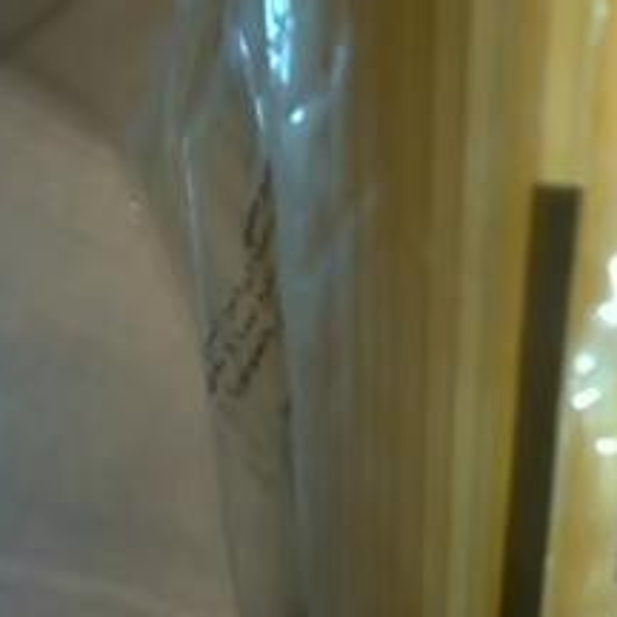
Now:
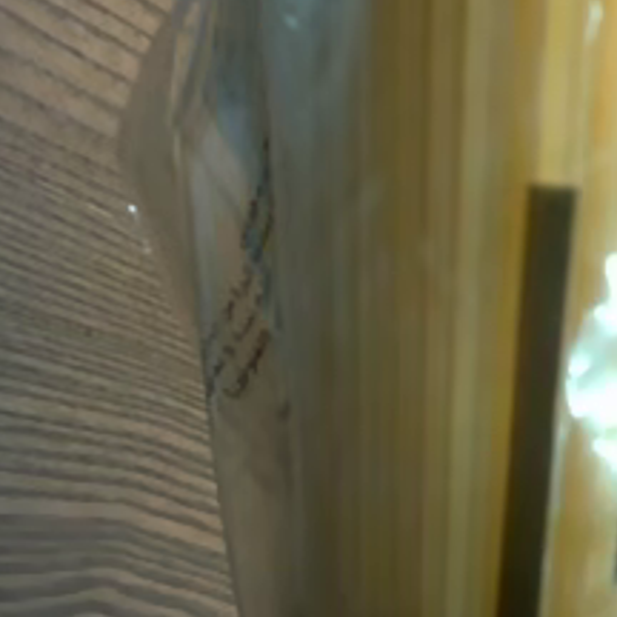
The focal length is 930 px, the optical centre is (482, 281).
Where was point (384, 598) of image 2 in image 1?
on the gripper
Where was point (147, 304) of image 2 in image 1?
[119, 479]
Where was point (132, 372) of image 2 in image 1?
[98, 539]
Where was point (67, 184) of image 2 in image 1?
[56, 379]
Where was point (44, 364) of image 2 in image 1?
[15, 531]
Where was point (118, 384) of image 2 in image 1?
[83, 549]
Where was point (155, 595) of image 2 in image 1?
out of view
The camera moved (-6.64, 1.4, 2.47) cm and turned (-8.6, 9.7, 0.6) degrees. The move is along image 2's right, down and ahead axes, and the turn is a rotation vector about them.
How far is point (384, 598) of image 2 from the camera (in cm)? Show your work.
Same point in image 1: it moves with the camera, so can't triangulate
Estimated depth ≈ 6.2 cm
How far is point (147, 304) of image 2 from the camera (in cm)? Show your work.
Same point in image 1: (119, 479)
Lens distortion: small
Corrected for the turn = (119, 479) rotated by (8.6, -9.7, -0.6) degrees = (-65, 352)
Parallax in x = -65 - 147 = -212 px
Pixels from centre = -65 - 482 = -547 px
Depth = (focal length · move right - pixels from centre · move ahead) / parallax = (930 · (-6.64) - (-547) · 2.47) / (-212) = (-6175.2 - (-1351.09)) / (-212) = -4824.11 / (-212) = 22.8 cm
